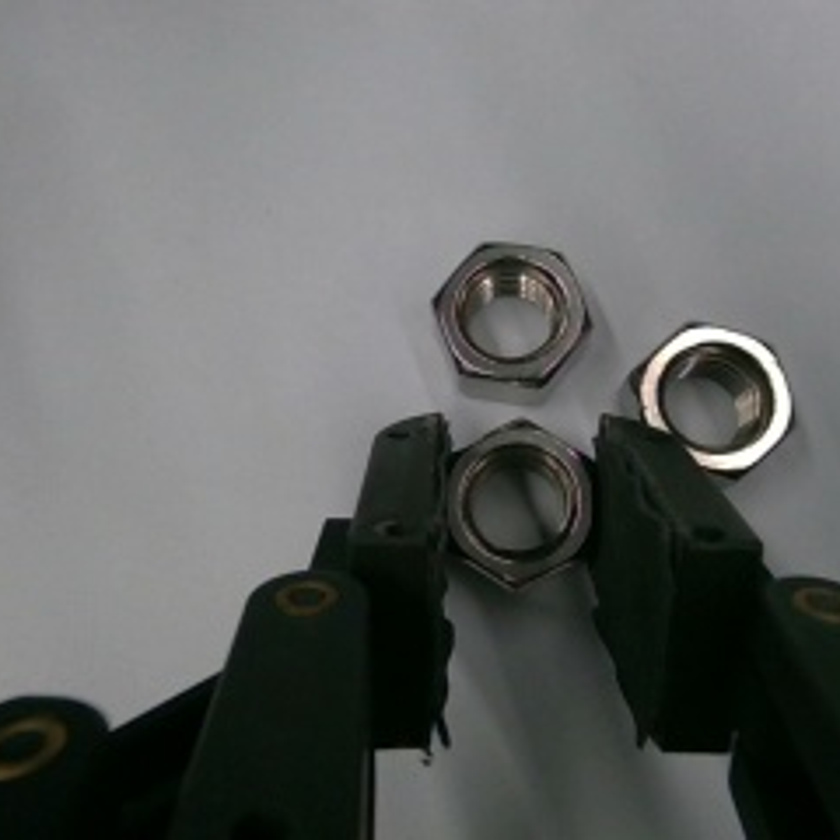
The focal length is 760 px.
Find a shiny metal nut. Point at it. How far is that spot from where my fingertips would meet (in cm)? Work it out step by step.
Where the fingertips would meet: at (503, 463), depth: about 11.2 cm
Shiny metal nut: at (519, 446), depth: about 9.1 cm
Forward = object depth - fingertip depth = 9.1 - 11.2 = -2.1 cm
Right of the fingertips: about 0.0 cm
Down from the fingertips: about -0.3 cm
Distance = sqrt(forward^2 + right^2 + down^2) = sqrt((-2.1)^2 + 0.0^2 + (-0.3)^2) = 2.1 cm
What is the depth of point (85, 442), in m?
0.121
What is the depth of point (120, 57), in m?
0.136
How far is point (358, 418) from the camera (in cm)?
11.9
